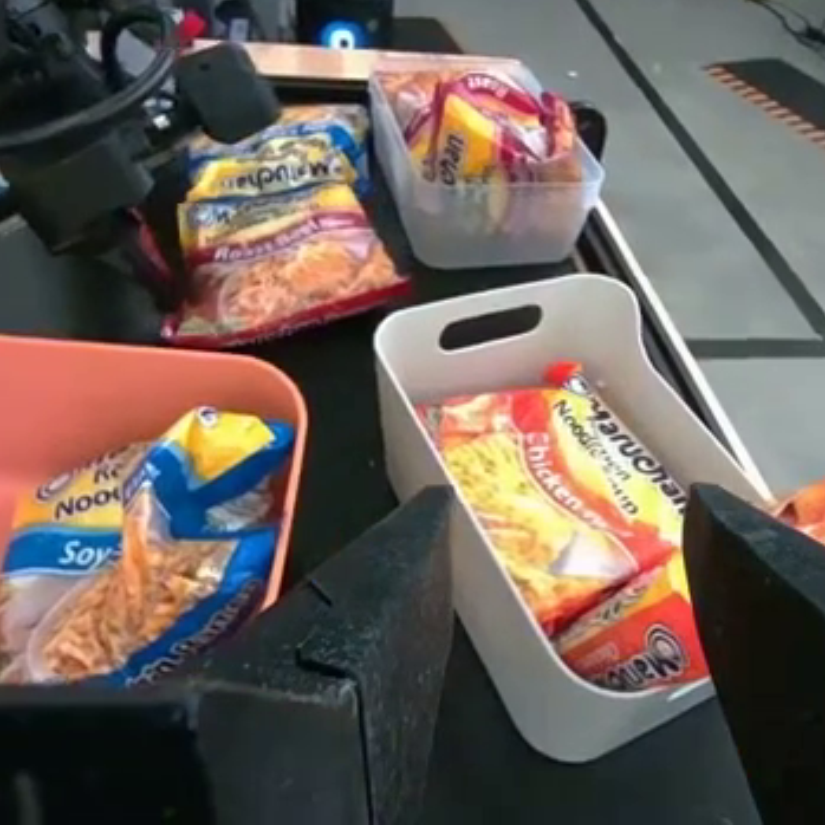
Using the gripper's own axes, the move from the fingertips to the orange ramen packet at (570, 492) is 1.4 cm to the right, 10.5 cm down and 21.1 cm forward.
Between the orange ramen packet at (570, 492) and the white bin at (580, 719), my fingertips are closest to the white bin.
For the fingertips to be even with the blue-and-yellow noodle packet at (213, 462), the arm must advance 15.7 cm.
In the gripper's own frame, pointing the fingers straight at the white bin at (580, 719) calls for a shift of 1.1 cm to the right and 13.3 cm down.
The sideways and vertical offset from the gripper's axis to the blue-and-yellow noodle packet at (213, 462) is 12.0 cm to the left and 6.5 cm down.
